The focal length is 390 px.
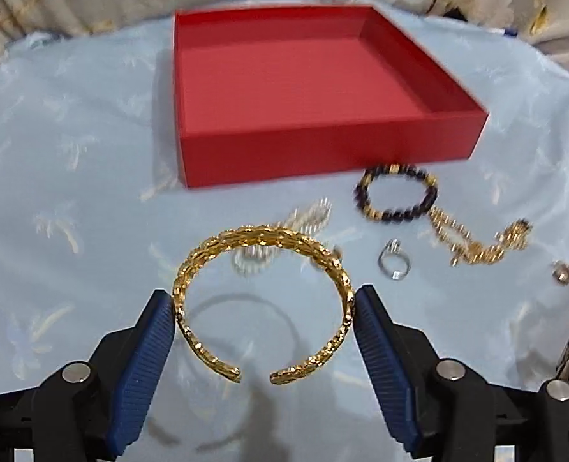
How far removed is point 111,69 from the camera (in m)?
0.383

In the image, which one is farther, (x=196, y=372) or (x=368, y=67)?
(x=368, y=67)

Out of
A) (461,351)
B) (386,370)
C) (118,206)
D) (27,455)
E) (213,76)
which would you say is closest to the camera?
(386,370)

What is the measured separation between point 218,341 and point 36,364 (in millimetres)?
97

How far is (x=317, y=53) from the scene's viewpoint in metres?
0.417

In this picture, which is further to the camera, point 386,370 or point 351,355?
point 351,355

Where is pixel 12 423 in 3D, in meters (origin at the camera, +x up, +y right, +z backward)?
(-0.043, -0.057, -0.062)

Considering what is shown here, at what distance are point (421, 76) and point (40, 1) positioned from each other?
537 mm

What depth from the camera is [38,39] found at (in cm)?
45.9

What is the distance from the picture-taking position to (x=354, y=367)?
18.3 cm

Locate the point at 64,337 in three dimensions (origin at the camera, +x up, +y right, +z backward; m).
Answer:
(-0.058, -0.113, -0.177)

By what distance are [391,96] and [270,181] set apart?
0.179 m

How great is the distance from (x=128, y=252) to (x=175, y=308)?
11.7 centimetres

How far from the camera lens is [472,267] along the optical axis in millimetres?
231

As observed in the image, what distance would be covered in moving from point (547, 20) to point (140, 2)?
0.690m

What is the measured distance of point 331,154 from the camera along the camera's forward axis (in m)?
0.272

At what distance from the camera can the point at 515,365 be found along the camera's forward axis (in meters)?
0.181

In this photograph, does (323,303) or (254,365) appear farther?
(323,303)

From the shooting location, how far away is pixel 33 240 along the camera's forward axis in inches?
8.69

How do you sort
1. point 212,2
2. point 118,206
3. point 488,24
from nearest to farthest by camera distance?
point 118,206
point 212,2
point 488,24

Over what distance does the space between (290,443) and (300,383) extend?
0.031 m

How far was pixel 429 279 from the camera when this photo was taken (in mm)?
224

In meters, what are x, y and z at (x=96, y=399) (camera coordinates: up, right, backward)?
(-0.037, -0.039, -0.072)
